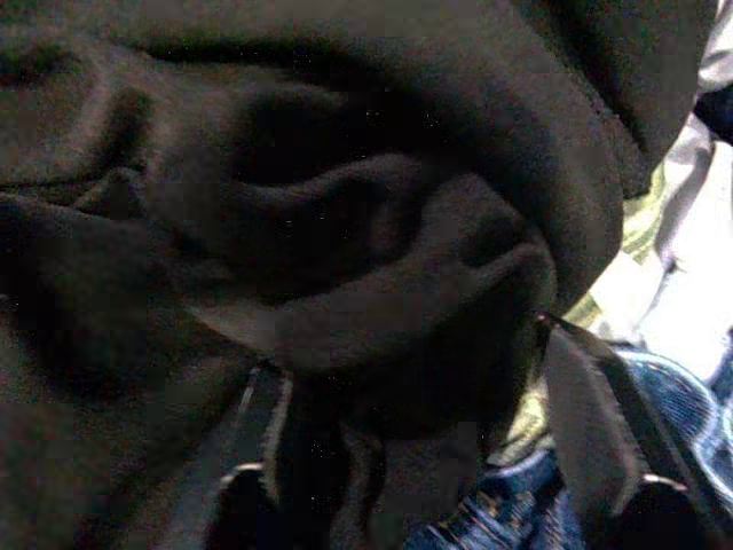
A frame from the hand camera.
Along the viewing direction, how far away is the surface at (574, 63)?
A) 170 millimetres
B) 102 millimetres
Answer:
B
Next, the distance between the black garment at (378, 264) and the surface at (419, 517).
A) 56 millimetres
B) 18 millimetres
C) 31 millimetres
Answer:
A
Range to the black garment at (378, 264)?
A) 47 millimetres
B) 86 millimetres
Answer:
B
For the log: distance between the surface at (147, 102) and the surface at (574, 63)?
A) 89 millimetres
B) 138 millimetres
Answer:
A
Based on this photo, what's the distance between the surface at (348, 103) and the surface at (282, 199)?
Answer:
20 millimetres
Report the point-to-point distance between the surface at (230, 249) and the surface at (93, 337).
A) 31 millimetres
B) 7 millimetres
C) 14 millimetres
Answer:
A
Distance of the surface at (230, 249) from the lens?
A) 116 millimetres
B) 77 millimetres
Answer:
B
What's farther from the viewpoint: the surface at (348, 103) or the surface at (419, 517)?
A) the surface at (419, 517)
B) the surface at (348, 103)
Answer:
A
